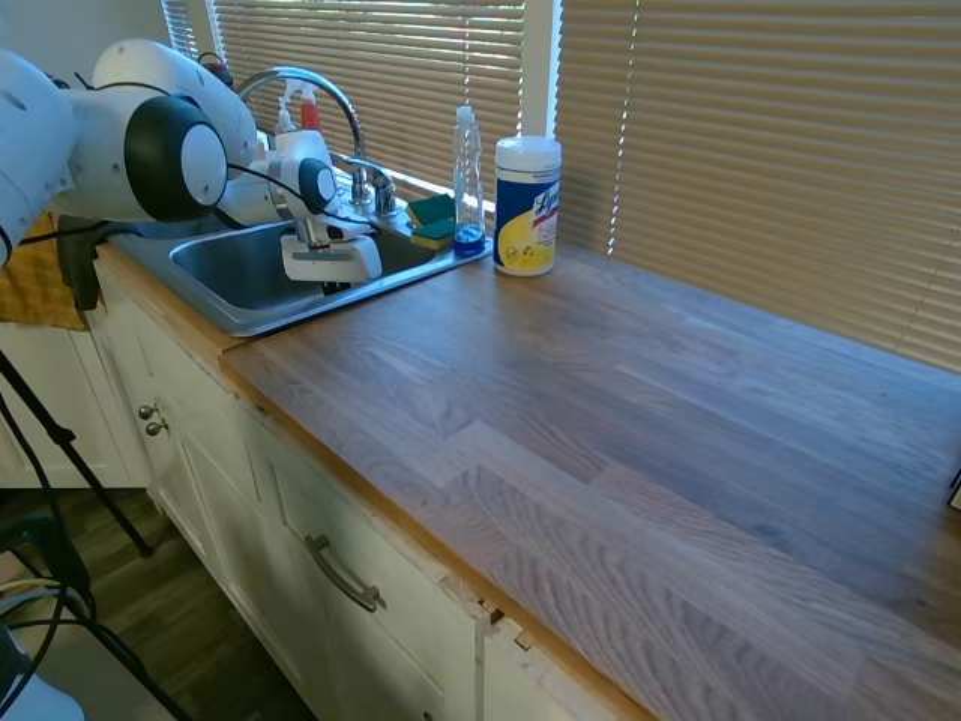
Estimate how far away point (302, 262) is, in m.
1.062
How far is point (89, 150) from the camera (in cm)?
47.6
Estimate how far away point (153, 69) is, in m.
0.549
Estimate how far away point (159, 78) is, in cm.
55.1
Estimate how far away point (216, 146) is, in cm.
52.9
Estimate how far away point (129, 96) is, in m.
0.497
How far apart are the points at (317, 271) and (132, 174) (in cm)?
57.4
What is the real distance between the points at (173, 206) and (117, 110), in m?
0.082
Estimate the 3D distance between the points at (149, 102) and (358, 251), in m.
0.500
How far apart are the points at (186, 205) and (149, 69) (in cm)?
14.9
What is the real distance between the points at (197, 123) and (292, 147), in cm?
41.8
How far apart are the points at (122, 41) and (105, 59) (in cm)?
2.4
